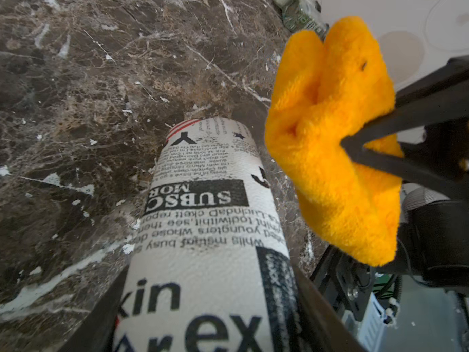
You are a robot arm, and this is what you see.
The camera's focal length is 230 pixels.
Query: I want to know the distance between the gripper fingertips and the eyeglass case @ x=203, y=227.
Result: 27 mm
